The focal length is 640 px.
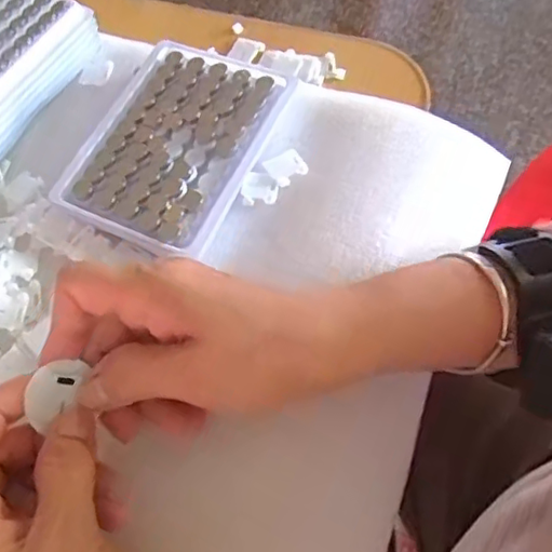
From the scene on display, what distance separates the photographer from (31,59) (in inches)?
14.80

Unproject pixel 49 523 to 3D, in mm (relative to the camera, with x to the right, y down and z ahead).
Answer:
(-80, 87, 225)

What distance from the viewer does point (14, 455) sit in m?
0.26

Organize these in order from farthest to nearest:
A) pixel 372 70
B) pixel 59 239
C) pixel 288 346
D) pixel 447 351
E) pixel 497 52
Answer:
pixel 497 52 > pixel 372 70 > pixel 59 239 > pixel 447 351 > pixel 288 346

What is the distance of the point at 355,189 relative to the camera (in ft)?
1.15

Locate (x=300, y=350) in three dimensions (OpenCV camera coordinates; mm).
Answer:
(9, 28, 250)

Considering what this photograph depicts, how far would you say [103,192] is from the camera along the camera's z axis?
343 mm

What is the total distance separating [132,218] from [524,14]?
133.0 centimetres

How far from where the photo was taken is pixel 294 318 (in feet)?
0.84

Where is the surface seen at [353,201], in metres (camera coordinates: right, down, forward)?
(0.041, -0.040, 0.346)

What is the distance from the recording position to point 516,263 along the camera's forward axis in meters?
0.28

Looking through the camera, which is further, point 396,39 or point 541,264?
point 396,39

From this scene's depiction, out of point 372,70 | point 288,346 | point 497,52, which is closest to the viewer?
point 288,346

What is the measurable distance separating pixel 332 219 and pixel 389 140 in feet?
0.20

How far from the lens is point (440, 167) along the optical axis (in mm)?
364

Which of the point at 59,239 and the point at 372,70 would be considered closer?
the point at 59,239

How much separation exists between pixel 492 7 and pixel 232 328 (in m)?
1.40

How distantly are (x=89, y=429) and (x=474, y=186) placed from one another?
0.24 meters

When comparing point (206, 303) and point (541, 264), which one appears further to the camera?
point (541, 264)

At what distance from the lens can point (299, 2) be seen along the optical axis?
4.755 feet

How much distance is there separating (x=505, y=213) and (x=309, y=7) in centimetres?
96.8

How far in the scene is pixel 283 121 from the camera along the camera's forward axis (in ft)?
1.24

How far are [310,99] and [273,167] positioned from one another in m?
0.06
